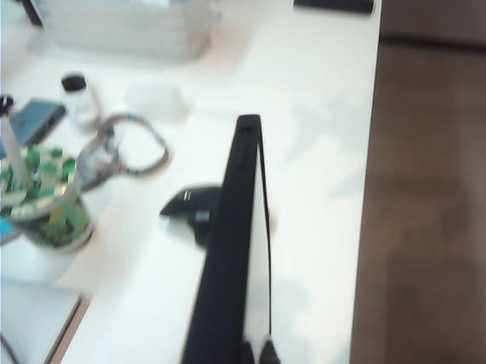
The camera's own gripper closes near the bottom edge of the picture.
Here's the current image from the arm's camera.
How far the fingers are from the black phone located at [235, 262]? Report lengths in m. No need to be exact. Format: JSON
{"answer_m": 0.03}

